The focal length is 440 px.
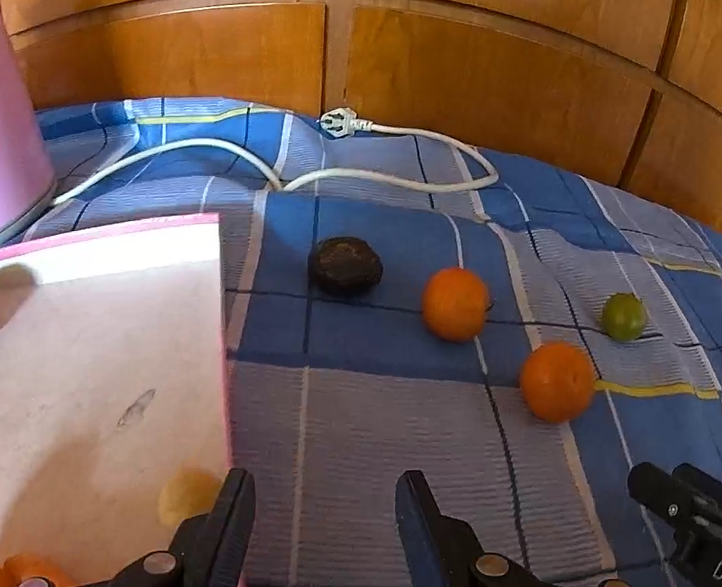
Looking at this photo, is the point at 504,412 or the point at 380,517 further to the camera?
the point at 504,412

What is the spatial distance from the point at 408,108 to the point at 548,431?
1.198 feet

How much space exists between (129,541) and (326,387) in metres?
0.112

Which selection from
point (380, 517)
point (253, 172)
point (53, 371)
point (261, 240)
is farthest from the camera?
point (253, 172)

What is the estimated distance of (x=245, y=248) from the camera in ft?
0.874

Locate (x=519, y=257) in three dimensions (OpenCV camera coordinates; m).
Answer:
(0.115, -0.029, 0.301)

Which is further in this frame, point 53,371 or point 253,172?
point 253,172

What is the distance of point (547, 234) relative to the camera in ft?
1.099

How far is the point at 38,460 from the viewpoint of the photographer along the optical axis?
0.139 m

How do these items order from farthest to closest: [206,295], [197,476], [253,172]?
[253,172], [206,295], [197,476]

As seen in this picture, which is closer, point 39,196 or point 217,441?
point 217,441

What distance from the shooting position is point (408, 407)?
19.6 cm

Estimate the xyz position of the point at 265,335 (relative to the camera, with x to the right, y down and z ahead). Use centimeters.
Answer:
(-4.9, 2.1, 21.8)

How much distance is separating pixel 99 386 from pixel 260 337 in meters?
0.085

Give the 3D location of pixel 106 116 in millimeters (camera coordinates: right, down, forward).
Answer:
(-259, -201, 376)

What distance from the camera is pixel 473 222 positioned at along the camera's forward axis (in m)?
0.318

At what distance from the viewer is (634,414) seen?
0.698ft

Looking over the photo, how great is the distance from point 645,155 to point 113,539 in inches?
25.58

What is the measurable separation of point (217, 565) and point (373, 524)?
94 millimetres

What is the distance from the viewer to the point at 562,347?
20.0 cm

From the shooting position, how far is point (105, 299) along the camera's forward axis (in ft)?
0.708

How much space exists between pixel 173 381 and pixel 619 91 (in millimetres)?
548

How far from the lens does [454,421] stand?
0.194m
